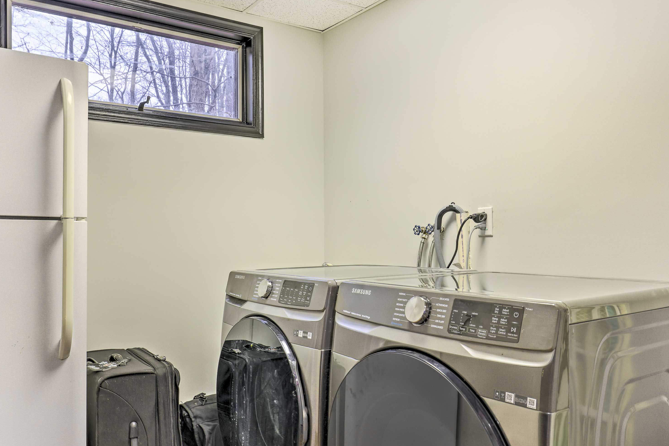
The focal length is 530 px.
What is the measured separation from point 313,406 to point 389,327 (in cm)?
38

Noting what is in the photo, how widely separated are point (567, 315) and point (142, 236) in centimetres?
189

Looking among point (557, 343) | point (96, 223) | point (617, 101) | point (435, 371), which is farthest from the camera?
point (96, 223)

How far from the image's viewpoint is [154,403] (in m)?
1.87

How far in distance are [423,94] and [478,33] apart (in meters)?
0.34

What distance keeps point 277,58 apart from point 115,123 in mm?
926

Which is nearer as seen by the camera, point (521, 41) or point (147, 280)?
point (521, 41)

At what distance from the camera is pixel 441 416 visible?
1134mm

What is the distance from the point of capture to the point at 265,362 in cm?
167

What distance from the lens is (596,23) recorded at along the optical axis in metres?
1.74

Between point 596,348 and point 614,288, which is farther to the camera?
point 614,288

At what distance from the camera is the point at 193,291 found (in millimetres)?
2499

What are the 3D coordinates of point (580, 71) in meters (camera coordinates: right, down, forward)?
(0.80, -0.49, 1.78)

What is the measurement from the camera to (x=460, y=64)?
2183mm

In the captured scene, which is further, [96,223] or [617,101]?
[96,223]

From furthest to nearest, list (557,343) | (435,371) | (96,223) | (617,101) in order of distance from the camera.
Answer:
(96,223) > (617,101) > (435,371) > (557,343)

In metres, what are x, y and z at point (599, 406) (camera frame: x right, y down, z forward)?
(0.50, 0.35, 1.02)

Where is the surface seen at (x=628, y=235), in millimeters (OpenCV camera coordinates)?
(886, 40, 1643)

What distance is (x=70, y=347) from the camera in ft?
4.74

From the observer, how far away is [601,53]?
1.73 meters

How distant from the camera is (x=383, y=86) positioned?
2.56m

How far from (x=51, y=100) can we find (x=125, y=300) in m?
1.08

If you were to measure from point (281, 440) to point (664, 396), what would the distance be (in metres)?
1.01
